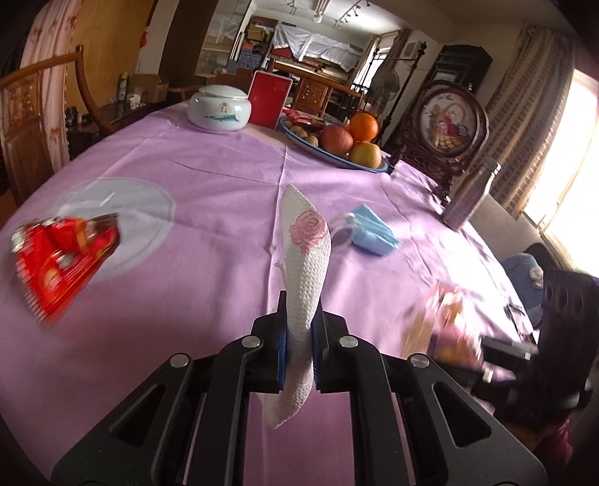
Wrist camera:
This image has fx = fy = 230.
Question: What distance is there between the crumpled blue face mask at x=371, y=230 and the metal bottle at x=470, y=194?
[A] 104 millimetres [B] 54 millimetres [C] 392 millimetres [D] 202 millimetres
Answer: C

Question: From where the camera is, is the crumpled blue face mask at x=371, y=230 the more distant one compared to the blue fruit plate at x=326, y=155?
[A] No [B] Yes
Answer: A

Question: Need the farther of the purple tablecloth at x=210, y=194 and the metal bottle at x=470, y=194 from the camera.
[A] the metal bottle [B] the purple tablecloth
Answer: A

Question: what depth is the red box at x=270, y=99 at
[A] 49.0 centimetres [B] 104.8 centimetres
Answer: A

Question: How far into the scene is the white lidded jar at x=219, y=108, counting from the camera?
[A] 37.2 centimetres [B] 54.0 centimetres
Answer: A

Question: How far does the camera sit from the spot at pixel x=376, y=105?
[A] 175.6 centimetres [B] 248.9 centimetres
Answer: B

